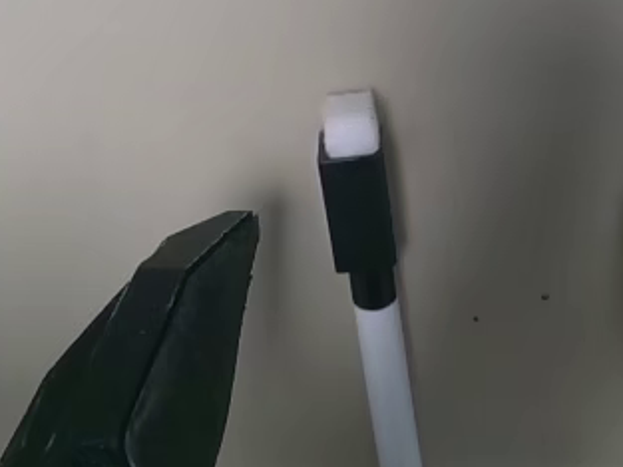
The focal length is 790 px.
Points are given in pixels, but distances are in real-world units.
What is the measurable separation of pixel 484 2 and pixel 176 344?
0.090 metres

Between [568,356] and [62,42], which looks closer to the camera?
[62,42]

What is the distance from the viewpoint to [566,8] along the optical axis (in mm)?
144

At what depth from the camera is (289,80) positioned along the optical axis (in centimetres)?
15.4

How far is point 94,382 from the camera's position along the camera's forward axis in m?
0.085

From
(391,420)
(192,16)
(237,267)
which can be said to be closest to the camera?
(237,267)

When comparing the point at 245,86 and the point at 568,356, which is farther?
the point at 568,356

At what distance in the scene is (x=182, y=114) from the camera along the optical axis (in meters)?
0.159

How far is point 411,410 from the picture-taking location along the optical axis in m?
0.187

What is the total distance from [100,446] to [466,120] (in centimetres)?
10.4

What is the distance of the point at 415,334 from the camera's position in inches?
7.36

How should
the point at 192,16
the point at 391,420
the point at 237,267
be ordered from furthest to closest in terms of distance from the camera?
the point at 391,420 → the point at 192,16 → the point at 237,267

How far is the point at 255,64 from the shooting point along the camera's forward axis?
153mm

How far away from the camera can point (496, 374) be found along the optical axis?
0.631 feet

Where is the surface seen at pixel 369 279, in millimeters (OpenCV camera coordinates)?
(12, 9, 161)

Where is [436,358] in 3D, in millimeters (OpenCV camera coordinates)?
(31, 30, 190)

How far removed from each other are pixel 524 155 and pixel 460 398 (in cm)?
6.8

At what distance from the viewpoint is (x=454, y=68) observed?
5.96 inches

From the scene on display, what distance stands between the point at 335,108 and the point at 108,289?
7.0cm

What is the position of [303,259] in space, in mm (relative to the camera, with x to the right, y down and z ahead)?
(-1, 6, 176)

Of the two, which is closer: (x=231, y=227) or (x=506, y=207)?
(x=231, y=227)

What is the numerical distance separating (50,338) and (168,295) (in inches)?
4.09

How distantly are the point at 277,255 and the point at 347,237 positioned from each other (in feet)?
0.090
